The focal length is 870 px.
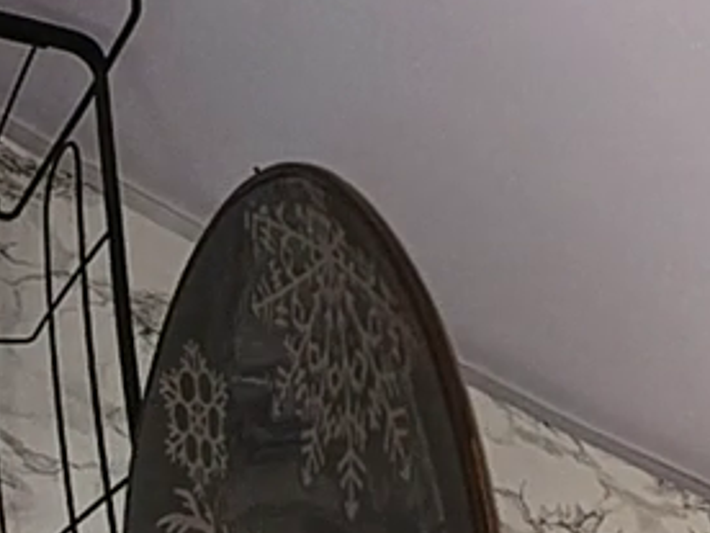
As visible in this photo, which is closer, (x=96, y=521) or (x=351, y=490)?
(x=351, y=490)

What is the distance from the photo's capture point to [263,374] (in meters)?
0.163

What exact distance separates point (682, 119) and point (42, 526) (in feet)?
1.472

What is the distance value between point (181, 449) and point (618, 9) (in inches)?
14.61

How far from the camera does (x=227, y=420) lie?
174mm

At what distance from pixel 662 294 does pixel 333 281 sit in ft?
1.759

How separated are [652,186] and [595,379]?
22.5 cm

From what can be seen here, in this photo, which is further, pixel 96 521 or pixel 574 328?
pixel 574 328

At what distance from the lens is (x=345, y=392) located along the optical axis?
13.8cm

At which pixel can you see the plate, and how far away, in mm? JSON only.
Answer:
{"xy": [309, 498], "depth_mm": 146}

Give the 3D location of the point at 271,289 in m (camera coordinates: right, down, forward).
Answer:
(-0.016, 0.004, 0.161)

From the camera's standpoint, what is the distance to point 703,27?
1.483ft

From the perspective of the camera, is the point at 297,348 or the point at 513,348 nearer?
the point at 297,348

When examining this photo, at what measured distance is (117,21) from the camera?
1.683 feet

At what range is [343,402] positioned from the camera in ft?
0.453

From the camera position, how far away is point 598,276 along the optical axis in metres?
0.620

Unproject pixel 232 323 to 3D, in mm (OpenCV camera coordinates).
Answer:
(-25, 11, 174)

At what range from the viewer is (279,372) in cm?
15.8
